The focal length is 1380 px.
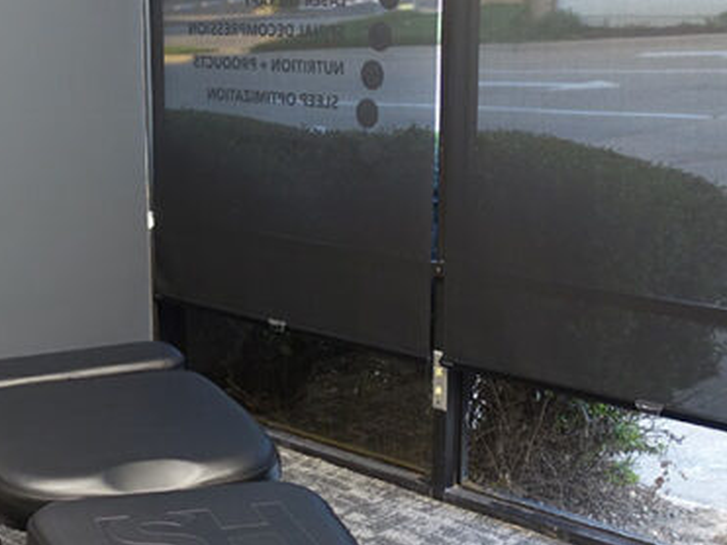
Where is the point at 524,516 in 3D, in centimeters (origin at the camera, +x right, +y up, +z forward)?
(38, -58, 338)

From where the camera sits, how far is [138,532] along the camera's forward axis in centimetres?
202

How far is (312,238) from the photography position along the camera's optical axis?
368 centimetres

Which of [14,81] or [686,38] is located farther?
[14,81]

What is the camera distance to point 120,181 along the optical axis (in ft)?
12.8

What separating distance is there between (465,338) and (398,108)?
0.58 metres

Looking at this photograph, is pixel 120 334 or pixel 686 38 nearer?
pixel 686 38

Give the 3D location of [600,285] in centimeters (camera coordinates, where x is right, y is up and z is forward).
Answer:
(51, -3, 313)

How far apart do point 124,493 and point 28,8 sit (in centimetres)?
177

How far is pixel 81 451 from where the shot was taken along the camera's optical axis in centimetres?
237

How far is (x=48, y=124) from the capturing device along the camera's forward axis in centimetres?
368

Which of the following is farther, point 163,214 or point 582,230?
point 163,214

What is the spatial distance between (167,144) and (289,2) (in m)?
0.61

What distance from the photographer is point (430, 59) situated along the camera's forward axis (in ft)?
11.0

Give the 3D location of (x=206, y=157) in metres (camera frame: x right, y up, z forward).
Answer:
(-0.44, 0.33, 3.90)

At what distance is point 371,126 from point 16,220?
99 centimetres

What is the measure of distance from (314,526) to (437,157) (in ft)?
4.81

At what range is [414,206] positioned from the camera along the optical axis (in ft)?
11.3

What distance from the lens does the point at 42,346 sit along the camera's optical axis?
3778 mm

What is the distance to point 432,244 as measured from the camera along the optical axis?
3426 mm

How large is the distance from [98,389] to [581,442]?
1.27 metres
